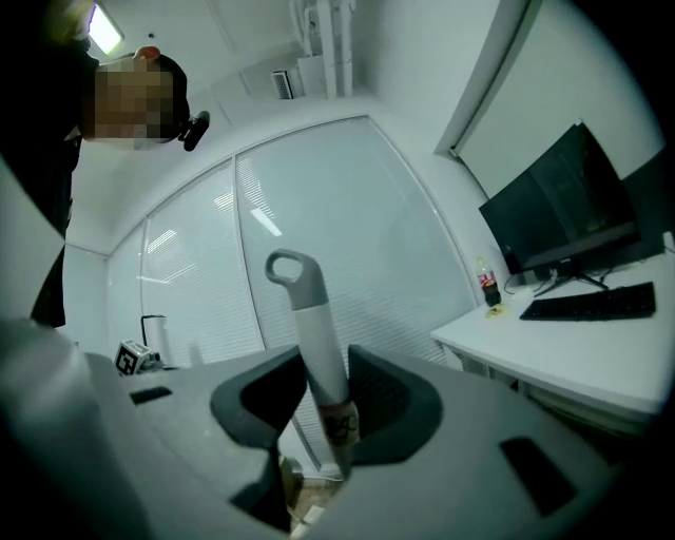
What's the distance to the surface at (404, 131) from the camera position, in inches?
The surface at (404, 131) lies at roughly 36.6 in from the camera.
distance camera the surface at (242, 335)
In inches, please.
The camera sees the surface at (242, 335) at a depth of 29.9 in.
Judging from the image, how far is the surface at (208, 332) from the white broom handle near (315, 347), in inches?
As the crow flies, the surface at (208, 332) to the white broom handle near (315, 347) is 42.4 in.
